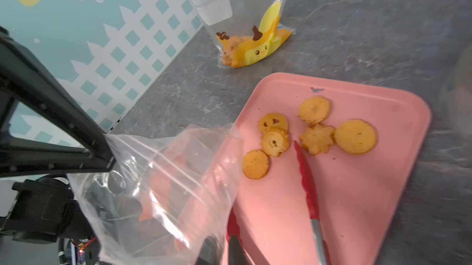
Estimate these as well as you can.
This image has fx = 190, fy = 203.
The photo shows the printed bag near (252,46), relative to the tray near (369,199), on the left.
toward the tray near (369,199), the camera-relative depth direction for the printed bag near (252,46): closer
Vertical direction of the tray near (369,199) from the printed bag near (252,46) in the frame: down
